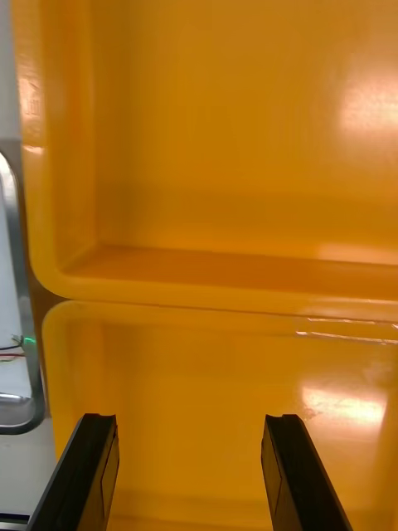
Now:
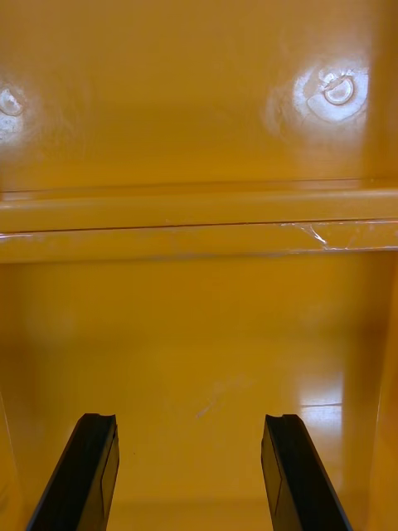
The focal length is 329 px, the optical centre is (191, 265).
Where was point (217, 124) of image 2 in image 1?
[324, 216]
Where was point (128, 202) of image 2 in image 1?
[265, 295]
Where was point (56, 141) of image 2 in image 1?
[188, 214]
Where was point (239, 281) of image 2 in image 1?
[318, 340]
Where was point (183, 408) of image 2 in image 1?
[253, 431]
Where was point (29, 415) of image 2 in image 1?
[125, 422]
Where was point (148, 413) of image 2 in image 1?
[223, 432]
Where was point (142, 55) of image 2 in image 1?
[272, 154]
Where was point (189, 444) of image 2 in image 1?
[252, 459]
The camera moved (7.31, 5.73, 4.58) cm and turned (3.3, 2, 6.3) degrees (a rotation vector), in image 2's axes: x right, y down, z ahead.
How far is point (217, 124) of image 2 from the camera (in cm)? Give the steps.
In image 1: (324, 216)
Lens distortion: small
Without the rotation = (324, 216) rotated by (-3.3, -2, -6.3) degrees = (305, 222)
Parallax in y = 222 - 124 = 98 px
Pixels from centre = 222 - 265 = -43 px
Depth = (focal length * move down - pixels from centre * move ahead) / parallax = (329 * 5.73 - (-43) * 4.58) / 98 = (1885.17 - (-196.94)) / 98 = 2082.11 / 98 = 21.2 cm
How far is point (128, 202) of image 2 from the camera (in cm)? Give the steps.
In image 1: (265, 295)
Lens distortion: small
Without the rotation = (265, 295) rotated by (-3.3, -2, -6.3) degrees = (257, 306)
Parallax in x = 257 - 128 = 129 px
Pixels from centre = 257 - 191 = 66 px
Depth = (focal length * move right - pixels from centre * move ahead) / parallax = (329 * 7.31 - 66 * 4.58) / 129 = (2404.99 - 302.28) / 129 = 2102.71 / 129 = 16.3 cm
